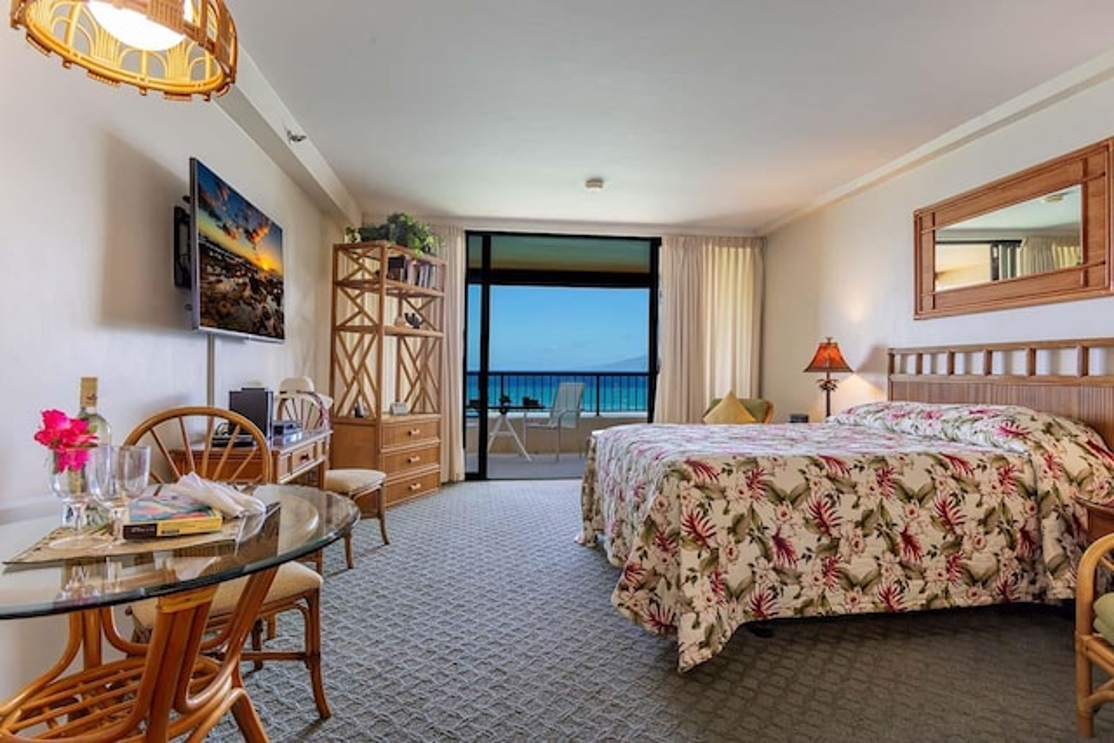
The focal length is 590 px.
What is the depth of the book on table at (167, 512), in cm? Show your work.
Edges: (122, 527), (224, 518)
True span ≈ 21.7 cm
Span in the image = √((224 - 122)² + (527 - 518)²) = 102 px
Distance from the camera = focal length · true span / span in the image = 590 · 21.7 / 102 = 125.5 cm
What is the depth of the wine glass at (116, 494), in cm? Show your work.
Edges: (120, 445), (118, 540)
True span ≈ 20.3 cm
Span in the image = √((120 - 118)² + (540 - 445)²) = 95 px
Distance from the camera = focal length · true span / span in the image = 590 · 20.3 / 95 = 126.1 cm
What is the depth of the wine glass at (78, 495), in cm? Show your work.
Edges: (79, 446), (77, 548)
True span ≈ 21.0 cm
Span in the image = √((79 - 77)² + (548 - 446)²) = 102 px
Distance from the camera = focal length · true span / span in the image = 590 · 21.0 / 102 = 121.5 cm
